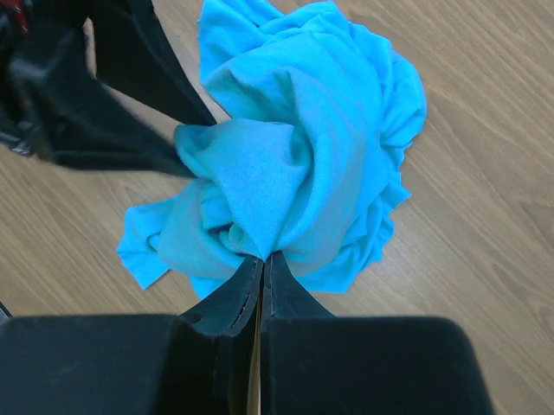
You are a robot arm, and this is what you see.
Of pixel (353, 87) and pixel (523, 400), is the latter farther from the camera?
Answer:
Yes
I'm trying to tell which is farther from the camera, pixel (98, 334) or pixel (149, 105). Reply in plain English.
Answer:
Pixel (149, 105) is more distant.
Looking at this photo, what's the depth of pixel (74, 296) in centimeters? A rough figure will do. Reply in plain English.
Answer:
Close to 35 cm.
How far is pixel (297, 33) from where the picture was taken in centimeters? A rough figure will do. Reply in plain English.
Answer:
29 cm, roughly.
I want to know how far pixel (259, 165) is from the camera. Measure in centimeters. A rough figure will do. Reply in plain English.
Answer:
The depth is 16 cm.
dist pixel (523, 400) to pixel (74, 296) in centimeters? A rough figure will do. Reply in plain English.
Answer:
Straight line: 45 cm.
